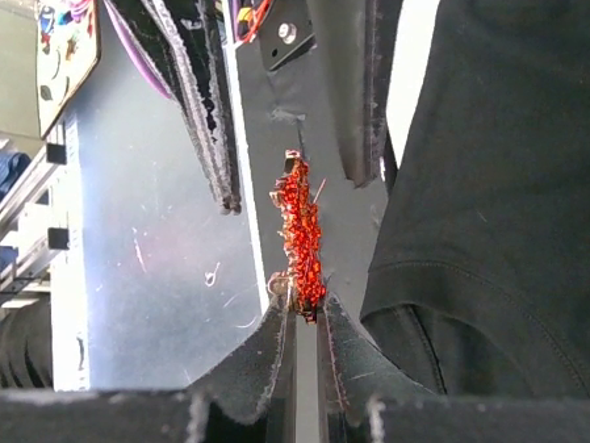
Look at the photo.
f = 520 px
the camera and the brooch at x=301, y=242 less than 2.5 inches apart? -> Nope
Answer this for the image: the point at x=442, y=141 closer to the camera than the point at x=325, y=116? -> Yep
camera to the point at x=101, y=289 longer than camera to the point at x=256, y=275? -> Yep
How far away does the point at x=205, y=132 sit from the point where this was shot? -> 4.3 inches
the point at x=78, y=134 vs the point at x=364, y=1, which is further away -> The point at x=78, y=134
